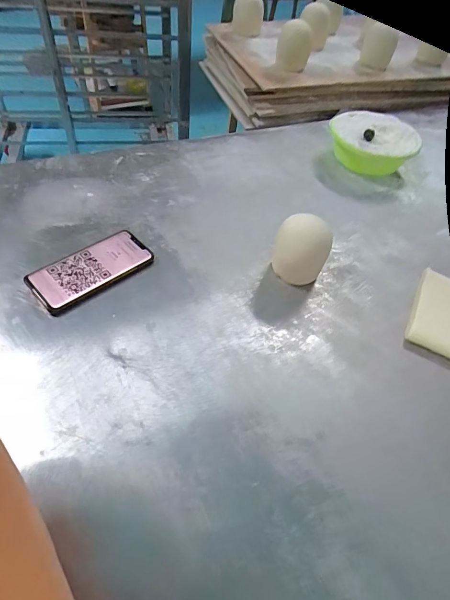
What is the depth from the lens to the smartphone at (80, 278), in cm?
51.2
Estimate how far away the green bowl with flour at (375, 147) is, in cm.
73.8
